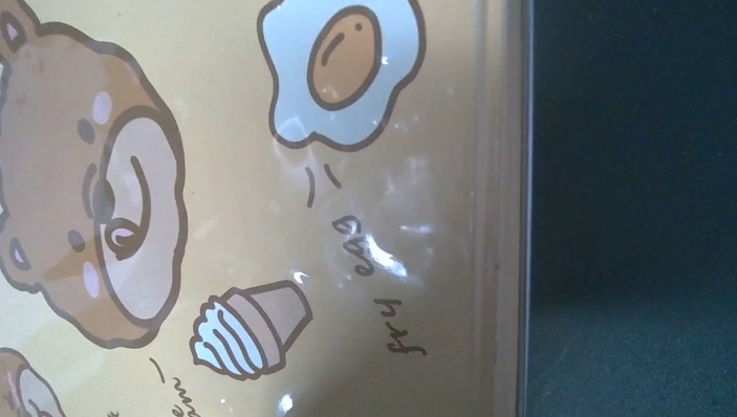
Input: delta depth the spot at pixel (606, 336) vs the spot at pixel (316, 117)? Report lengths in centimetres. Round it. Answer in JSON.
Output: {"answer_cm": 5}
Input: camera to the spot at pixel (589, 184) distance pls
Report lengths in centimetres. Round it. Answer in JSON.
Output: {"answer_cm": 14}
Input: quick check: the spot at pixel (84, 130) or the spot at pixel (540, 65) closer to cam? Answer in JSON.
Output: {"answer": "spot at pixel (84, 130)"}
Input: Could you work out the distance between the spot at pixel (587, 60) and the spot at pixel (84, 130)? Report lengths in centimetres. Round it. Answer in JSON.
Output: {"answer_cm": 14}
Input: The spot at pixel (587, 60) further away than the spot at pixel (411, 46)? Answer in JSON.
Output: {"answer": true}
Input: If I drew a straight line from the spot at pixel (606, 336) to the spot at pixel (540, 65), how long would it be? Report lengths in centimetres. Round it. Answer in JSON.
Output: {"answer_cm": 9}
